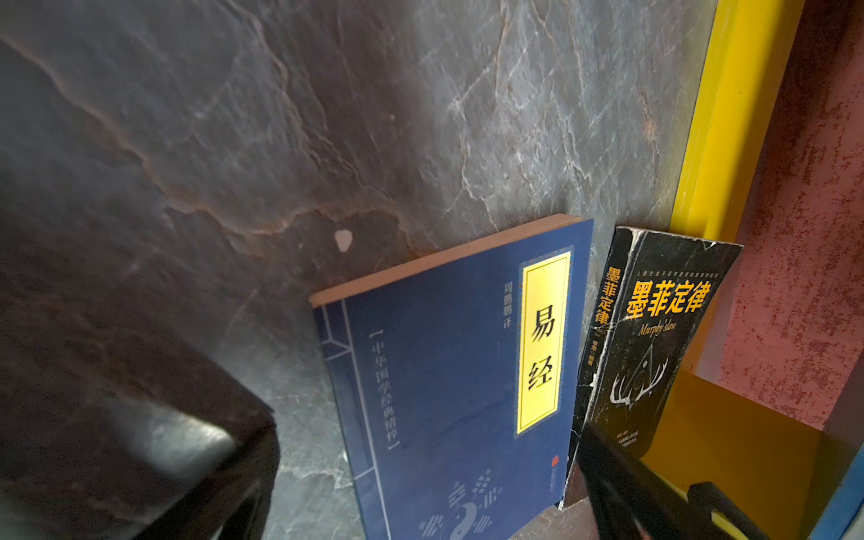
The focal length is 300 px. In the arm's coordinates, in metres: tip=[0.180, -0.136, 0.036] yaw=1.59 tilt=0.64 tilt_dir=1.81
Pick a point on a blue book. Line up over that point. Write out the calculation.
Blue book: pixel (451, 338)
Where the gripper would land: (391, 401)
Error right in the picture ≈ 0.026 m
Error up in the picture ≈ 0.015 m
Picture right, in the arm's axes = (cos(yaw), sin(yaw)) = (cos(1.59), sin(1.59)) = (-0.019, 1.000)
Picture up, in the arm's axes = (-sin(yaw), cos(yaw)) = (-1.000, -0.019)
Move = error right * picture right + error up * picture up = 0.026 * (-0.019, 1.000) + 0.015 * (-1.000, -0.019) = (-0.015, 0.026) m
New position = tip + move = (0.180, -0.136) + (-0.015, 0.026) = (0.165, -0.110) m
Distance to move = sqrt((-0.015)^2 + 0.026^2) = 0.030 m
Lined up before moving (within 0.02 m)? 0.030 >= 0.02, so no
